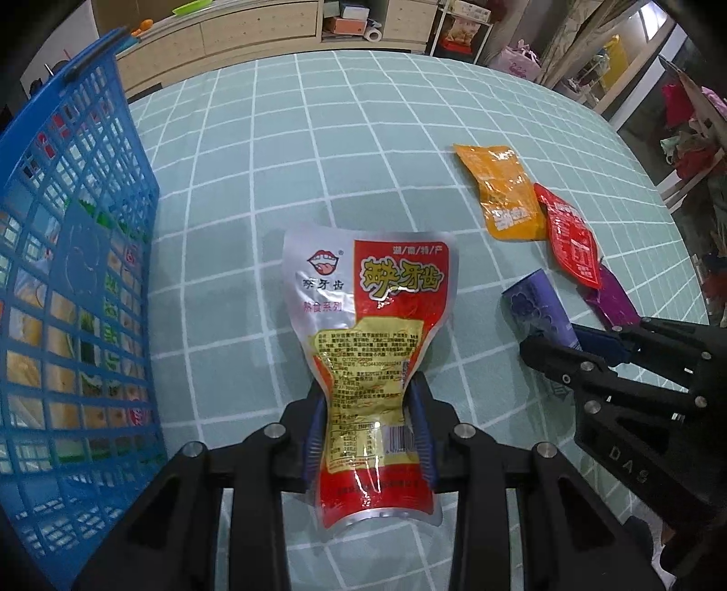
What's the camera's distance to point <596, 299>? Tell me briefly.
Around 15.7 cm.
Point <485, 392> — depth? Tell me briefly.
Point <485, 392> sits about 13.0 cm away.
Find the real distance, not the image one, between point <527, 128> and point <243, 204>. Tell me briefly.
Just about 29.0 cm.
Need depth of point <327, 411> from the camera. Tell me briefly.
Point <327, 411> sits about 10.6 cm away.
